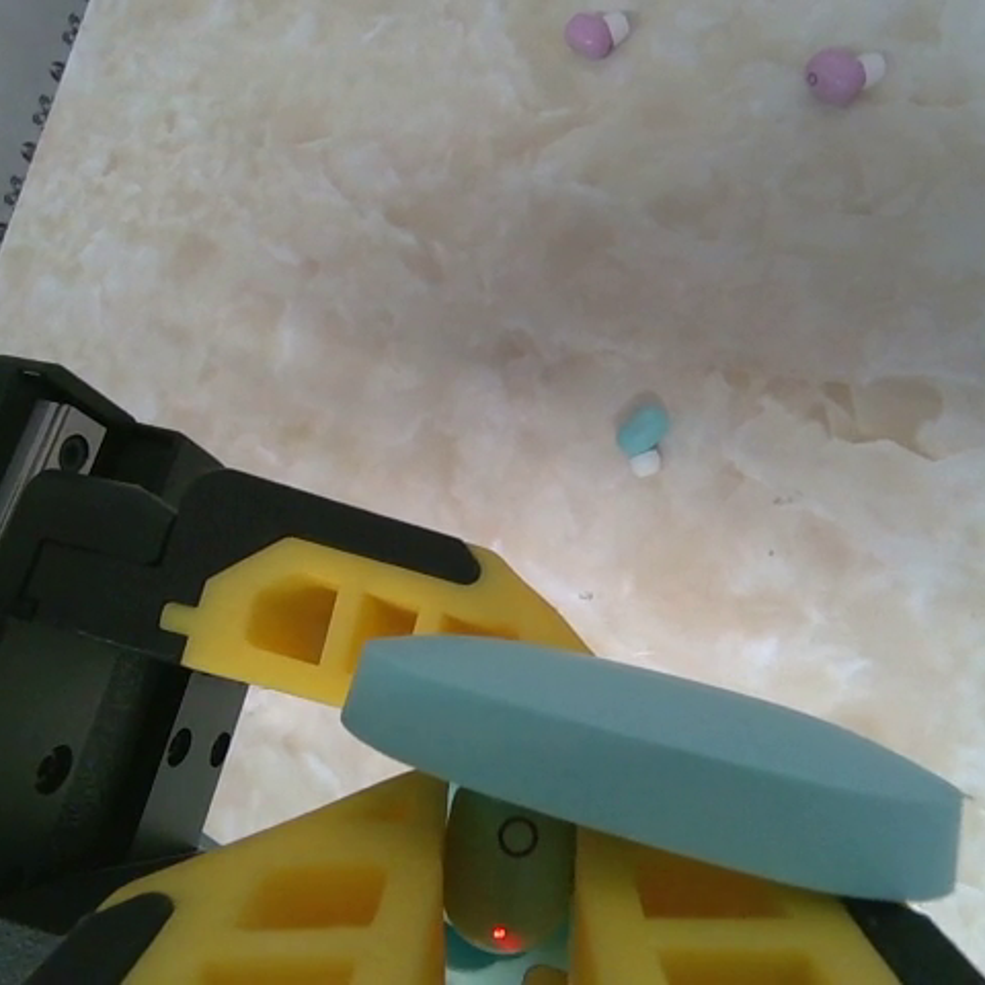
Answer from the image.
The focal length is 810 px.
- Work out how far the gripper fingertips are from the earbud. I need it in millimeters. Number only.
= 13
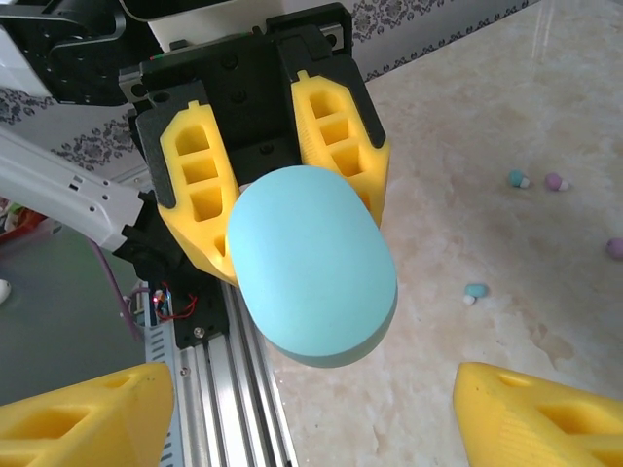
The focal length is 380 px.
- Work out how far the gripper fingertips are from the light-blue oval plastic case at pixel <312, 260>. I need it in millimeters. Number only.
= 30
